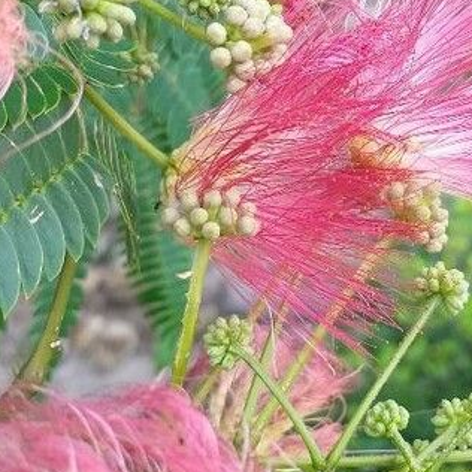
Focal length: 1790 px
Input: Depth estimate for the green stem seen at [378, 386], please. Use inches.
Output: About 9.8 inches.
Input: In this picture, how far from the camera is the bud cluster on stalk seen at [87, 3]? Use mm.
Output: About 237 millimeters.
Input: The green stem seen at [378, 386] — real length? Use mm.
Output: About 27 millimeters.
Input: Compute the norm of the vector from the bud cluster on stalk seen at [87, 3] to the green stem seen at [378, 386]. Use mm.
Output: About 66 millimeters.
